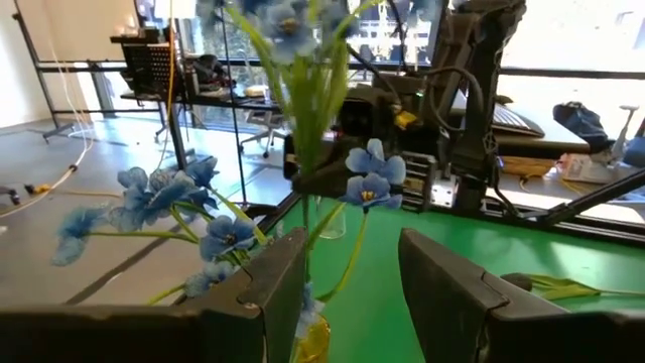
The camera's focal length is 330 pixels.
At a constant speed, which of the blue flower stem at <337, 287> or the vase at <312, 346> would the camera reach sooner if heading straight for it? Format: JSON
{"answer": "the vase"}
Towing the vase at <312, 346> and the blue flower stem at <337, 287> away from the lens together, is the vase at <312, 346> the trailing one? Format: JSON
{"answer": "yes"}
